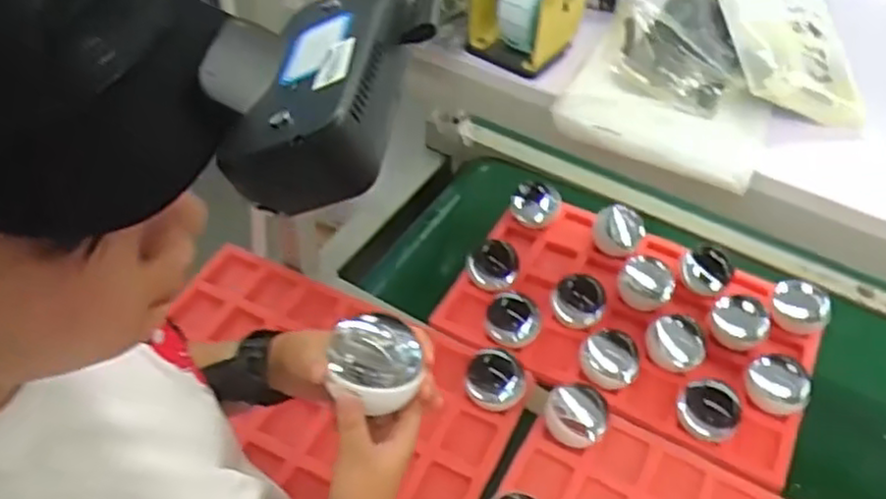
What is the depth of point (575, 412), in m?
0.831
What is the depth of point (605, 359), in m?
0.922
